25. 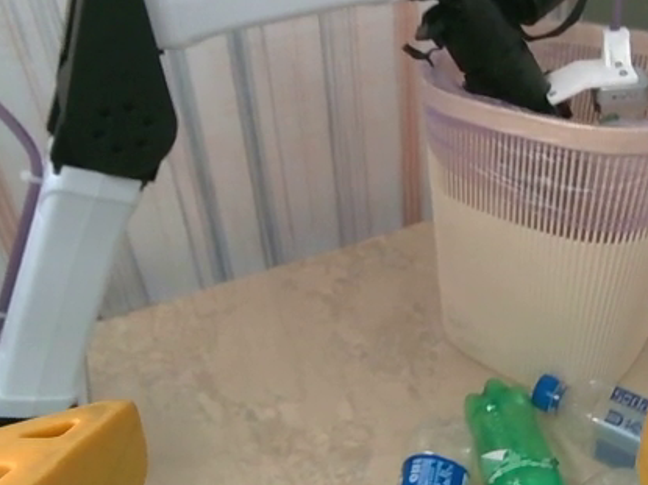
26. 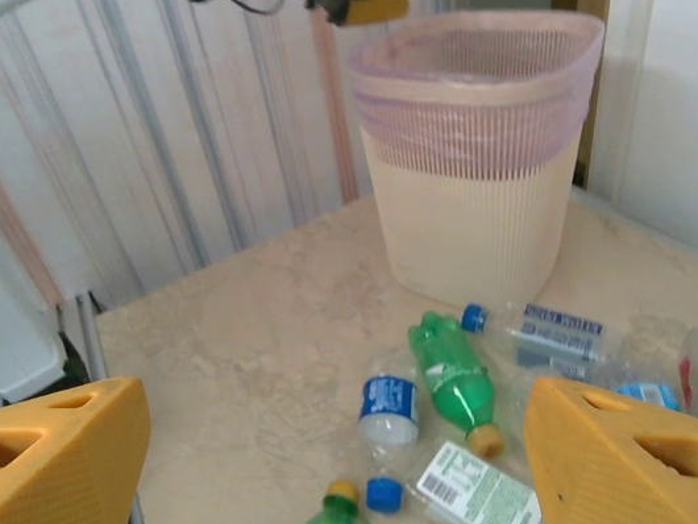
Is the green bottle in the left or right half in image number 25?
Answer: right
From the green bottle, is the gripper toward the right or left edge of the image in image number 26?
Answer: left
